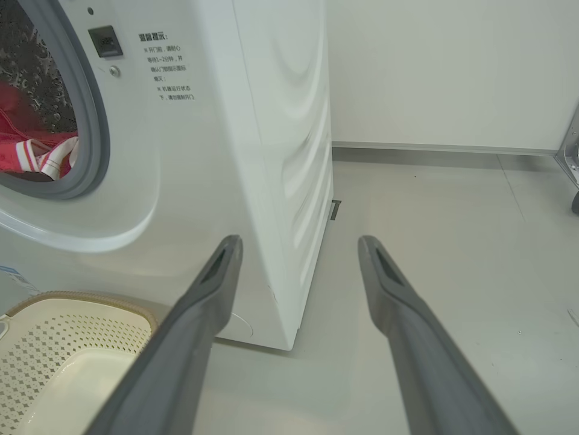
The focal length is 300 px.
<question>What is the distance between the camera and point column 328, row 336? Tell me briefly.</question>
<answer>The camera is separated from point column 328, row 336 by 19.8 in.</answer>
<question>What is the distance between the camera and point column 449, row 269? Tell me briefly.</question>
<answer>The camera is separated from point column 449, row 269 by 23.1 in.</answer>
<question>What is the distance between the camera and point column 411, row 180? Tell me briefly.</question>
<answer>The camera is separated from point column 411, row 180 by 33.3 in.</answer>
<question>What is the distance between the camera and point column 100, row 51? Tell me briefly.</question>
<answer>The camera is separated from point column 100, row 51 by 9.2 in.</answer>
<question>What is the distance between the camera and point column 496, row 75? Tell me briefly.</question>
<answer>The camera is separated from point column 496, row 75 by 26.9 in.</answer>
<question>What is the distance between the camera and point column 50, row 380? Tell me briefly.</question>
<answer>The camera is separated from point column 50, row 380 by 18.6 in.</answer>
